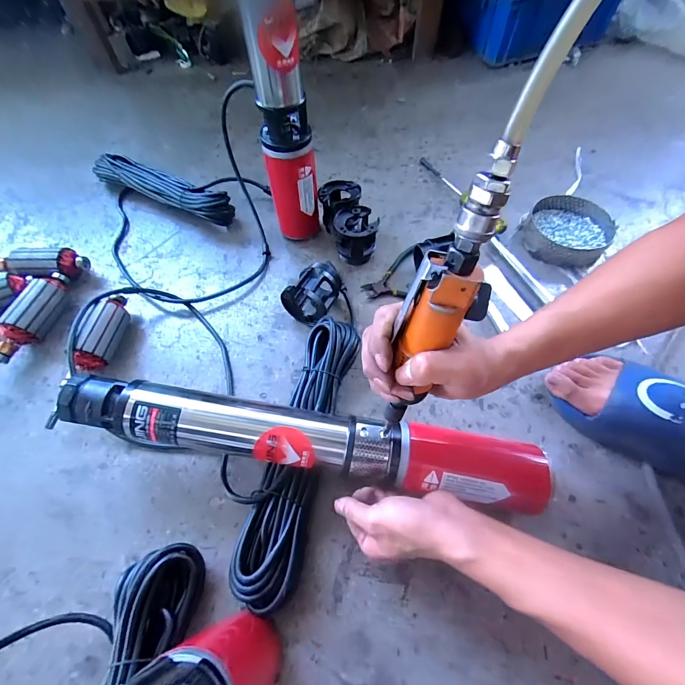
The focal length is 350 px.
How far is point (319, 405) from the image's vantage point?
0.441 meters

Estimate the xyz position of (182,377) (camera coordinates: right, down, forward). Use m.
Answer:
(-0.237, 0.051, 0.515)

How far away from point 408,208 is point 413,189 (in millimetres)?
66

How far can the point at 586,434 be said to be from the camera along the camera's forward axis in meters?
0.457

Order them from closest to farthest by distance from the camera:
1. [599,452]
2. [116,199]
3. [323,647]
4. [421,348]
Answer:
[421,348] → [323,647] → [599,452] → [116,199]

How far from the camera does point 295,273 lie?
1.973 feet

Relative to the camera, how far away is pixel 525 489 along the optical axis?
37.0 cm

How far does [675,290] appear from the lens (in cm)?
29.2

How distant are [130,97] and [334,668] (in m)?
1.305

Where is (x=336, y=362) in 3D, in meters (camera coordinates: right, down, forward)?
(-0.008, 0.027, 0.475)

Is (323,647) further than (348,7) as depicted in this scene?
No

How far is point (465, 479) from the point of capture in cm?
35.7

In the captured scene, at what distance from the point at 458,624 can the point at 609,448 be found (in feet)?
0.934

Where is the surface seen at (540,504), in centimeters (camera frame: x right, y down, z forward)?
(20.8, 17.0, 36.7)

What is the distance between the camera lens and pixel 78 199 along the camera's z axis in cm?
73.3

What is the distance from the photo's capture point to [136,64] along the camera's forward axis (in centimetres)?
104.5

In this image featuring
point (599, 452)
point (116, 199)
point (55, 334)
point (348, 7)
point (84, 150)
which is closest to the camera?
point (599, 452)

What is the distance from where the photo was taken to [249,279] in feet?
1.948

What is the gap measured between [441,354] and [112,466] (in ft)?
1.475

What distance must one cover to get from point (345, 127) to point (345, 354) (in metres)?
0.641

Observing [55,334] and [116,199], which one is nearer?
[55,334]

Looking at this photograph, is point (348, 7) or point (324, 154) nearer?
point (324, 154)

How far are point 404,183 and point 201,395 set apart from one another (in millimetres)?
603
